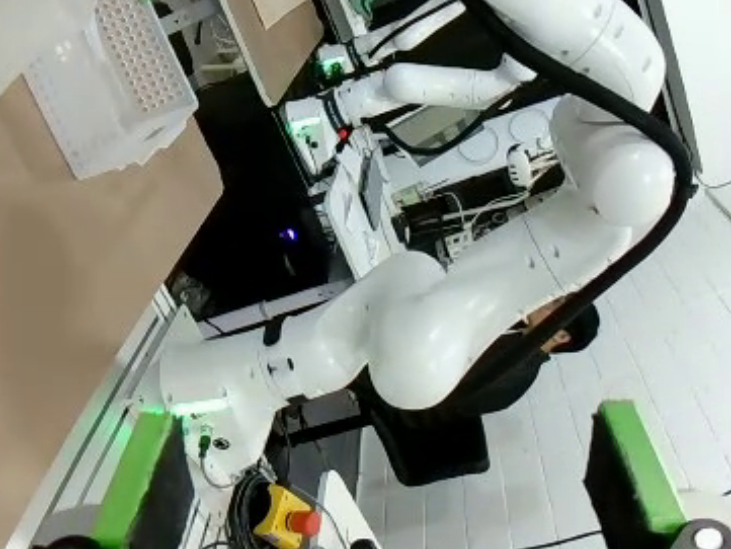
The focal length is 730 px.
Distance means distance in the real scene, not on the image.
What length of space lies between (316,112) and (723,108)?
3728 mm

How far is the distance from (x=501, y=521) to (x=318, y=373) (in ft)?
7.555

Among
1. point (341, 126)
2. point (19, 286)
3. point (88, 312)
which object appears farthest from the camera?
point (341, 126)

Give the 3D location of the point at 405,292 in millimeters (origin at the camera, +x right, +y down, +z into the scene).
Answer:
(48, 22, 877)

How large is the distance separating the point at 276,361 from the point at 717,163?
469.7 cm

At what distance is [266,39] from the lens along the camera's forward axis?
1.985m

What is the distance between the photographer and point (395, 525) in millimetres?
3172

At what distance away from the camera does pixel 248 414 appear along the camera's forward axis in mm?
947

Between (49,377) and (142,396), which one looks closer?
(49,377)

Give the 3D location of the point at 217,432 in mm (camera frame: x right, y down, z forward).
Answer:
(-197, 211, 948)

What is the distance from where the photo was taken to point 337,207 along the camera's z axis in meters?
2.096

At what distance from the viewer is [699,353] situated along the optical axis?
334.8 cm

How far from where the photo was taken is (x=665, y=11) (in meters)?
4.334

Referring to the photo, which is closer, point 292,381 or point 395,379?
point 395,379

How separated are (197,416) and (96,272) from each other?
1.078ft

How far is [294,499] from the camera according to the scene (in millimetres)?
1060

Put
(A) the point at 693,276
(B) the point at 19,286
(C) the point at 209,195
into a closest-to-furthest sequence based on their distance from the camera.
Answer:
(B) the point at 19,286, (C) the point at 209,195, (A) the point at 693,276

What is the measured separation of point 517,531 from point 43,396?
2660mm

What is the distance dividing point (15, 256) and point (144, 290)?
0.198 metres

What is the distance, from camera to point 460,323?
818 mm

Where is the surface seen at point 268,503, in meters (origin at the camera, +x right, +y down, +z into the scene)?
(-0.149, 0.349, 1.075)

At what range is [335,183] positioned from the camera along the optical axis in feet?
6.979

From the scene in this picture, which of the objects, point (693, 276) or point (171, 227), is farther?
point (693, 276)
